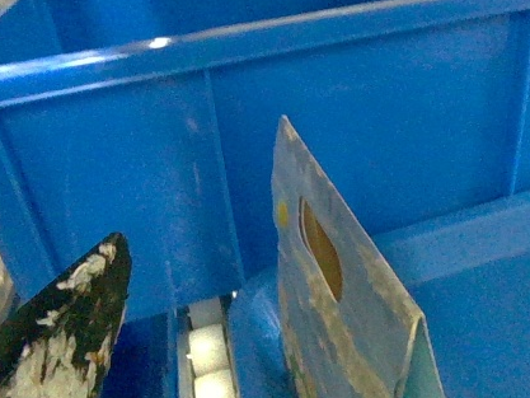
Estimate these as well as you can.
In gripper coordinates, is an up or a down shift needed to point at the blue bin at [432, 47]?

Down.

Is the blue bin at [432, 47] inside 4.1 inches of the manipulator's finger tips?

No.

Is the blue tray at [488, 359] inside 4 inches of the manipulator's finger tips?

No.

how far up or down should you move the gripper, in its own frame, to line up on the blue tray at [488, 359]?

Down: 7.1 inches.

